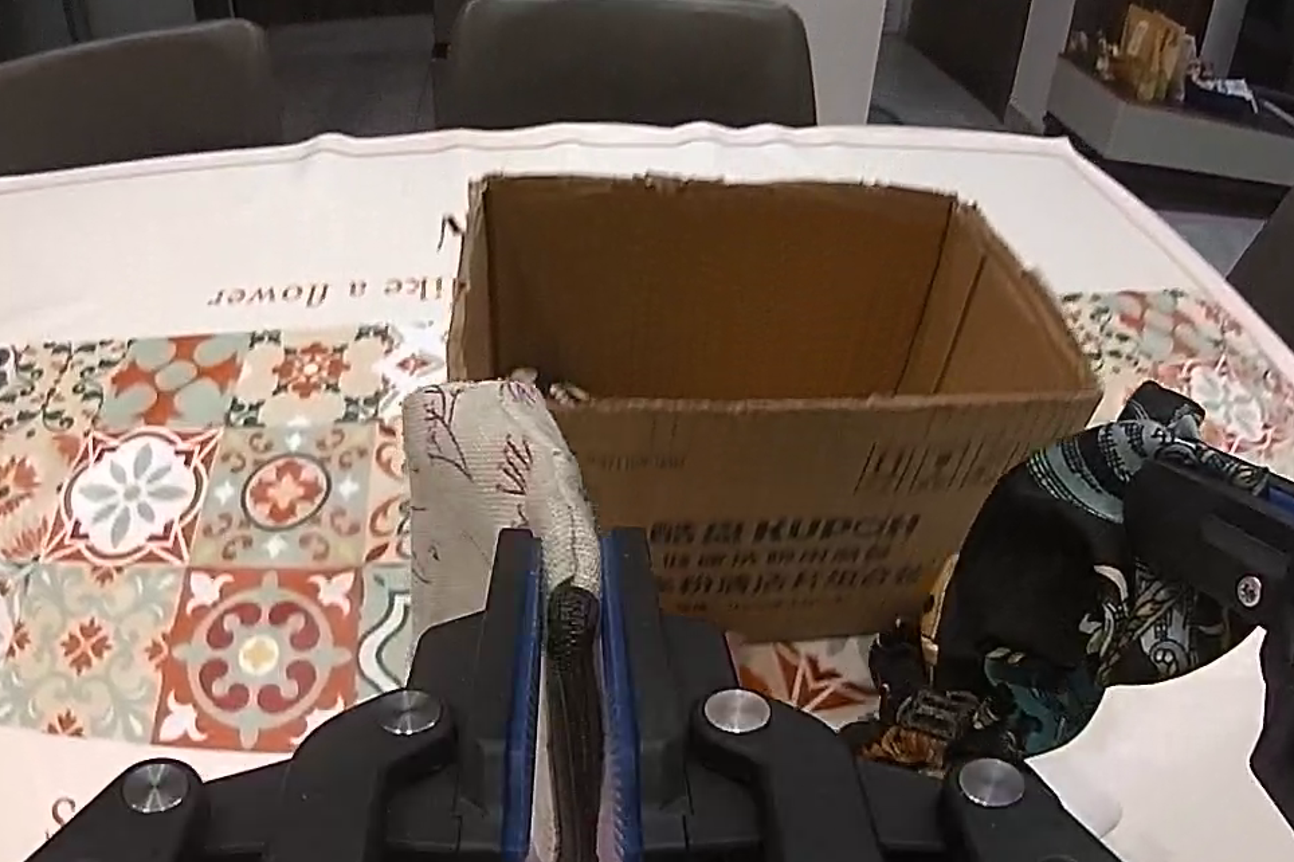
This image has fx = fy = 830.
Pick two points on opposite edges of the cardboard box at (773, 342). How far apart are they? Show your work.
Real span ≈ 20.4 cm
Endpoints: (768, 638), (777, 183)
Apparent span = √((777 − 768)² + (638 − 183)²) = 455 px
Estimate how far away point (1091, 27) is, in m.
2.233
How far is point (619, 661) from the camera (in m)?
0.092
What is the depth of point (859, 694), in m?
0.327
